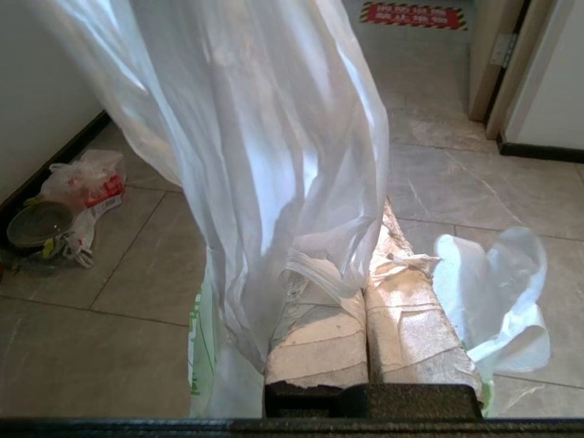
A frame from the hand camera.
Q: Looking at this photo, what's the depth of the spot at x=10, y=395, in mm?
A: 744 mm
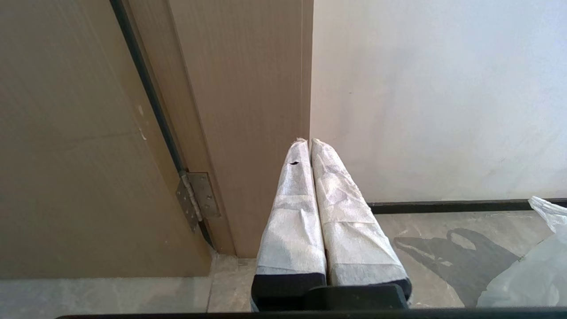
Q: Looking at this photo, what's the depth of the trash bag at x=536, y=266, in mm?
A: 563 mm
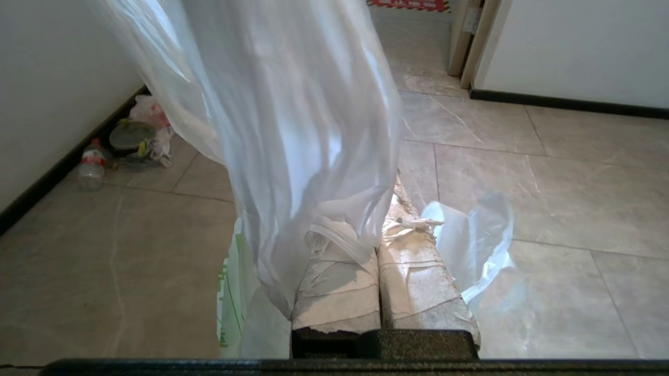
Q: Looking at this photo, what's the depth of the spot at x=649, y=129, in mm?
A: 1349 mm
